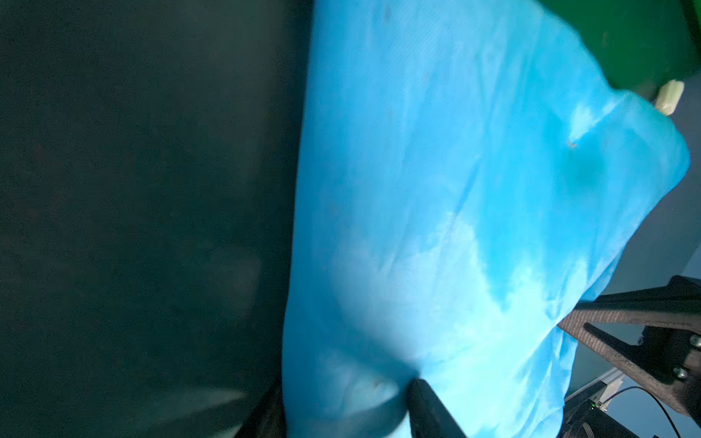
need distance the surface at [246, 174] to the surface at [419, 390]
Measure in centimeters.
around 8 cm
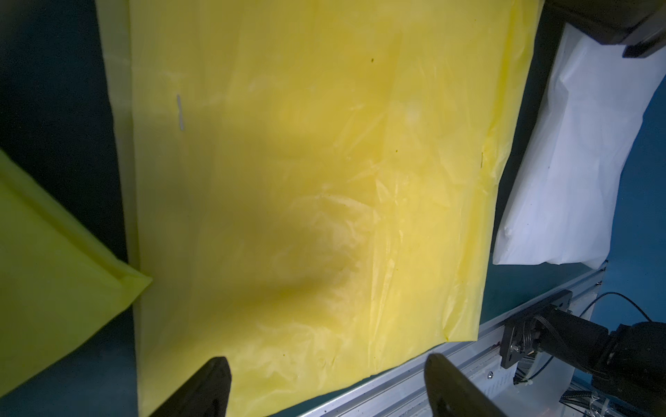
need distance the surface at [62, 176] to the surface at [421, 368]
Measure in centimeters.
around 27 cm
